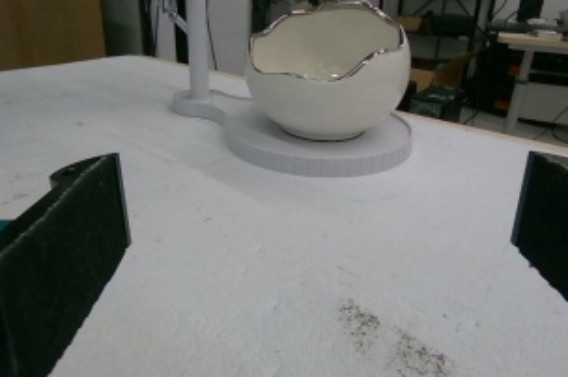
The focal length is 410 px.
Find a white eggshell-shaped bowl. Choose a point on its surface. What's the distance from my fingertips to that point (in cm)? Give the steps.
Where the fingertips would meet: pixel (308, 183), depth: about 11.2 cm
White eggshell-shaped bowl: pixel (329, 55), depth: about 38.0 cm
Forward = object depth - fingertip depth = 38.0 - 11.2 = 26.8 cm
Right of the fingertips: about 4.2 cm
Down from the fingertips: about -10.1 cm
Total distance = sqrt(forward^2 + right^2 + down^2) = sqrt(26.8^2 + 4.2^2 + (-10.1)^2) = 28.9 cm
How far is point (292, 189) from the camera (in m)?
0.287
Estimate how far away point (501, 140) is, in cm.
38.8
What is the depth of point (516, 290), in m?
0.195
